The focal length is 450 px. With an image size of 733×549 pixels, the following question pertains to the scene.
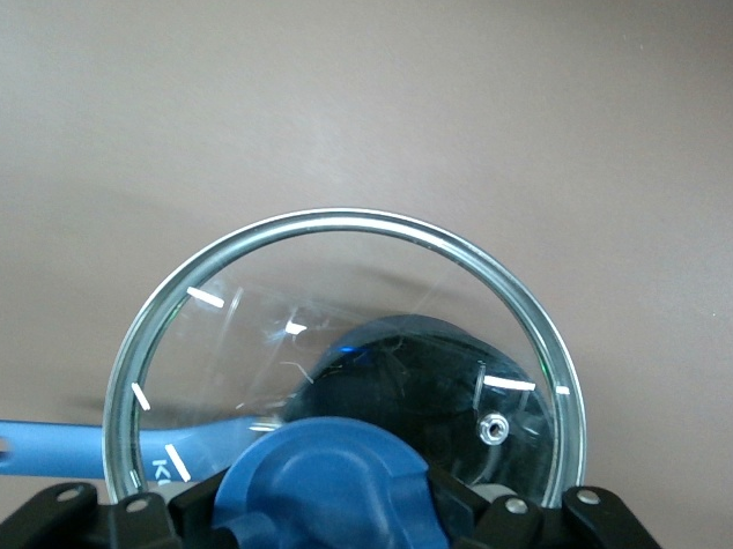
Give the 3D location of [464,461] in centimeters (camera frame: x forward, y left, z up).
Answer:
(18.9, -4.2, -8.0)

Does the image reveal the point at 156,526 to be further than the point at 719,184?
No

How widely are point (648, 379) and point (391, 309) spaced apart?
0.204 m

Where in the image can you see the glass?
(343, 298)

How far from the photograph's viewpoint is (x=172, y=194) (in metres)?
0.331

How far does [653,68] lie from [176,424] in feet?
1.431

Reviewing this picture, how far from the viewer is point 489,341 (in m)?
0.335

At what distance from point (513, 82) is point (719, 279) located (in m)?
0.212

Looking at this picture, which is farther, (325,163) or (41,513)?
(325,163)

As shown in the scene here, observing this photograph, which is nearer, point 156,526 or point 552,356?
point 156,526

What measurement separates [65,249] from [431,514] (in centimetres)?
34.3

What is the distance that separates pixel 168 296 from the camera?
161mm

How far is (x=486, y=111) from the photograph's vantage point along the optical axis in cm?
32.3

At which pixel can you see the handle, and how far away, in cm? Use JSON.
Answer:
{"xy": [67, 447], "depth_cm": 24.9}

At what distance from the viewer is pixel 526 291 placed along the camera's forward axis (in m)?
0.159

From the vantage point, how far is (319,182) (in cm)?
32.9

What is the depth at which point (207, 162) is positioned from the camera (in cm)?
32.9

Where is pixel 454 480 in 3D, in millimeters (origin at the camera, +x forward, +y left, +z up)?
(120, -24, -56)

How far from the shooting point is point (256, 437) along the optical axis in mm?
263
